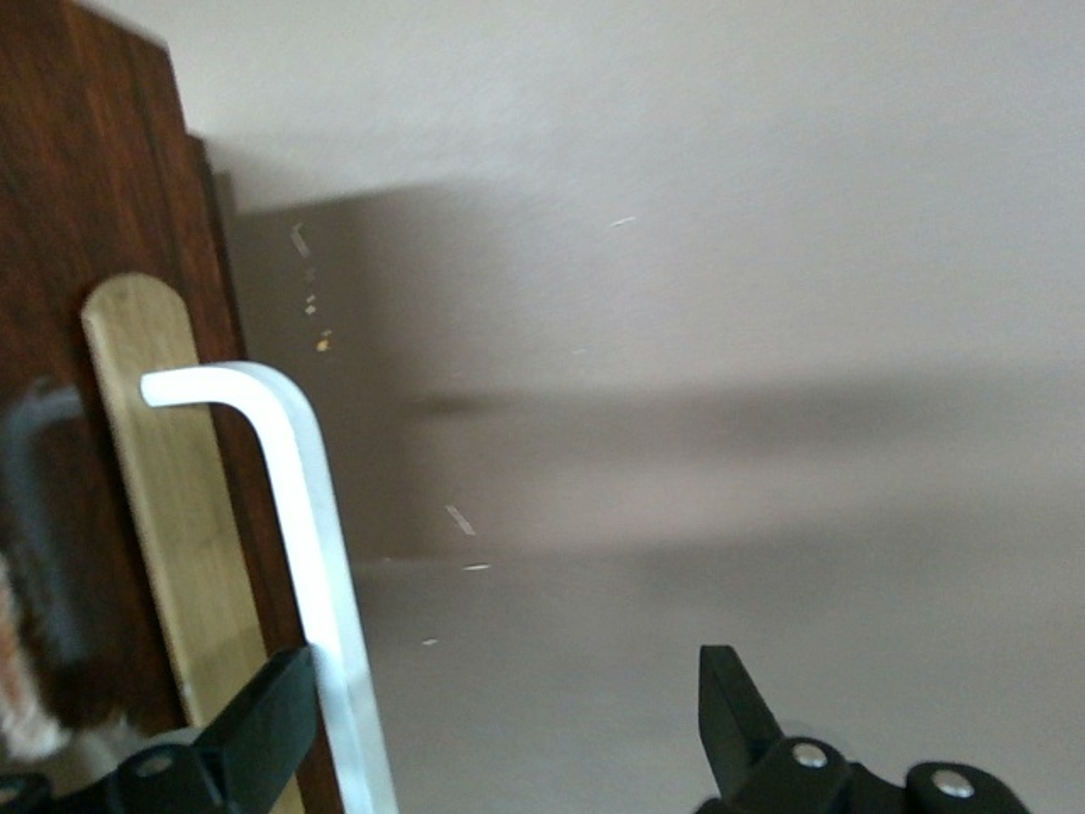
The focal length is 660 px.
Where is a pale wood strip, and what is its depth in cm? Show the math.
Position in the image: (163, 492)
Opposite edges: (131, 508), (226, 483)
Apparent span = √((226 - 131)² + (508 - 483)²) = 98 px
True span ≈ 2.5 cm
Distance = focal length · true span / apparent span = 660 · 2.5 / 98 = 16.8 cm
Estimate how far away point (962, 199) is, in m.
0.249
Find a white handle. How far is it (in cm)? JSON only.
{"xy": [314, 541], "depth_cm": 14.5}
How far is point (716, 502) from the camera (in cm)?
28.9
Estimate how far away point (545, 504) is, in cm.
30.0
